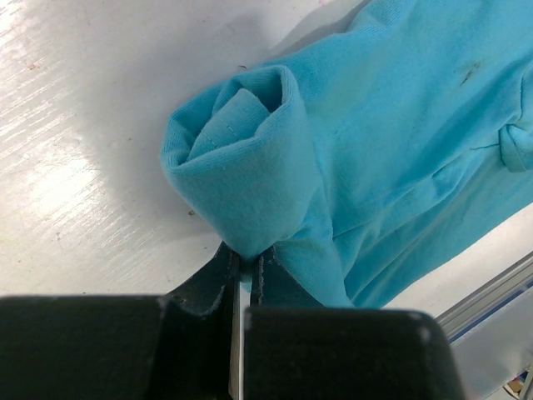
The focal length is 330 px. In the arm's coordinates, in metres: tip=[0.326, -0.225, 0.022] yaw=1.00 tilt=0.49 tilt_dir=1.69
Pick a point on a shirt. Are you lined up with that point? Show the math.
Shirt: pixel (251, 159)
Going straight down, the gripper lands at: (245, 229)
Gap right in the image ≈ -0.007 m
Gap up in the image ≈ 0.052 m
Image right, in the arm's axes = (cos(yaw), sin(yaw)) = (cos(1.00), sin(1.00)) = (0.540, 0.841)
Image up, in the arm's axes = (-sin(yaw), cos(yaw)) = (-0.841, 0.540)
Move = gap right * image right + gap up * image up = -0.007 * (0.540, 0.841) + 0.052 * (-0.841, 0.540) = (-0.048, 0.022) m
Goal = tip + move = (0.326, -0.225) + (-0.048, 0.022) = (0.278, -0.203) m
Distance to move = sqrt((-0.048)^2 + 0.022^2) = 0.053 m
Lined up (within 0.02 m)? 0.053 >= 0.02, so no
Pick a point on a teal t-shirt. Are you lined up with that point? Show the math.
Teal t-shirt: pixel (400, 125)
Going straight down, the gripper lands at: (245, 229)
Gap right in the image ≈ 0.078 m
Gap up in the image ≈ 0.043 m
Image right, in the arm's axes = (cos(yaw), sin(yaw)) = (cos(1.00), sin(1.00)) = (0.540, 0.841)
Image up, in the arm's axes = (-sin(yaw), cos(yaw)) = (-0.841, 0.540)
Move = gap right * image right + gap up * image up = 0.078 * (0.540, 0.841) + 0.043 * (-0.841, 0.540) = (0.006, 0.089) m
Goal = tip + move = (0.326, -0.225) + (0.006, 0.089) = (0.332, -0.136) m
Distance to move = sqrt(0.006^2 + 0.089^2) = 0.089 m
Lined up (within 0.02 m)? 0.089 >= 0.02, so no
